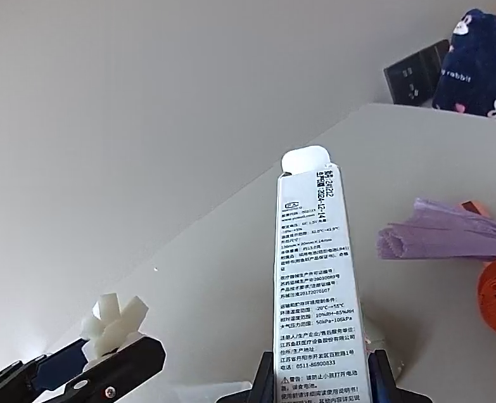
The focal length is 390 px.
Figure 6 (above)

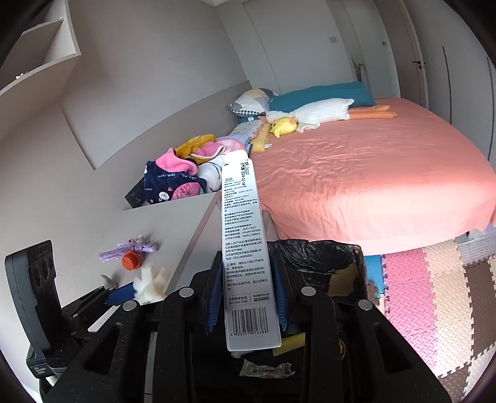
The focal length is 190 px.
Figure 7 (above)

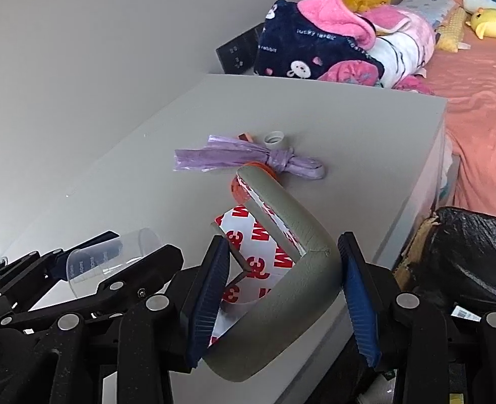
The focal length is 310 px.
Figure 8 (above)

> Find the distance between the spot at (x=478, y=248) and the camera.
0.308 metres
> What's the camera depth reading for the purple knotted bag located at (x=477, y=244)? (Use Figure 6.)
0.184 metres
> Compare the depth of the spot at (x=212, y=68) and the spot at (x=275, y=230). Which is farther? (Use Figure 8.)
the spot at (x=212, y=68)
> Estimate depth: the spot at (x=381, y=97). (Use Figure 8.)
0.366 metres
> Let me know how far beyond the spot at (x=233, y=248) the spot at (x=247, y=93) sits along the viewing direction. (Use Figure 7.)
1.682 metres
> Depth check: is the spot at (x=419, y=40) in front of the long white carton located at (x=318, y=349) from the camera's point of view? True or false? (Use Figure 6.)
false
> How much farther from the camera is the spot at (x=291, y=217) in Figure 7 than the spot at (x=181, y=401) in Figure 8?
0.643 metres
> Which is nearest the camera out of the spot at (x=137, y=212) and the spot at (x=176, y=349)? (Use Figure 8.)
the spot at (x=176, y=349)
